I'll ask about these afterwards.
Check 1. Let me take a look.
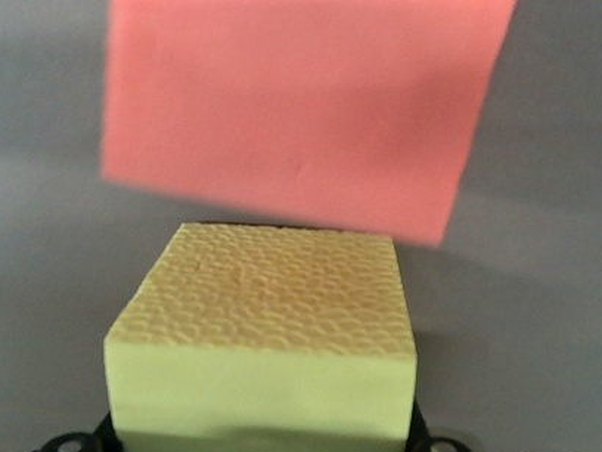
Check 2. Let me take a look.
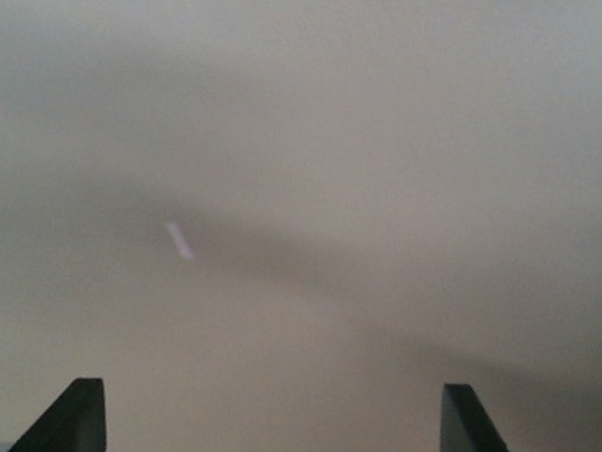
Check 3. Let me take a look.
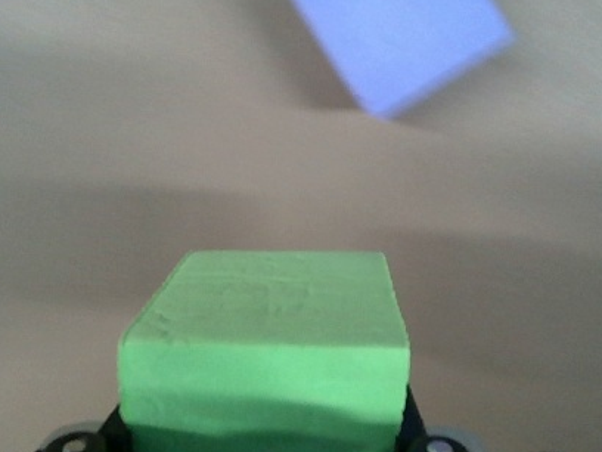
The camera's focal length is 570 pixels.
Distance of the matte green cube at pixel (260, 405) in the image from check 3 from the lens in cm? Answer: 13.0 cm
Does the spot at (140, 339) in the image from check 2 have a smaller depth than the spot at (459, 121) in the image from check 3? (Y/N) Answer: N
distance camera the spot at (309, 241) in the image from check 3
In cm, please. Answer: 29.2 cm
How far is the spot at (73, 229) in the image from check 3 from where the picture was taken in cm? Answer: 29.4 cm
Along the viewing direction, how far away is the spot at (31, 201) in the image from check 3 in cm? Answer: 29.0 cm
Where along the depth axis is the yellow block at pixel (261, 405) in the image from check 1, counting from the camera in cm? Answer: 10.8 cm
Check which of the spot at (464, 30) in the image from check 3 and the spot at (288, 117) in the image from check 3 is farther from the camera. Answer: the spot at (288, 117) in the image from check 3
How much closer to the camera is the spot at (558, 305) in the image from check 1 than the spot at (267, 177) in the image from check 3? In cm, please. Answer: 11.4 cm
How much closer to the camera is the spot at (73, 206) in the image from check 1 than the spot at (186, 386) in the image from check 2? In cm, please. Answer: 15.7 cm
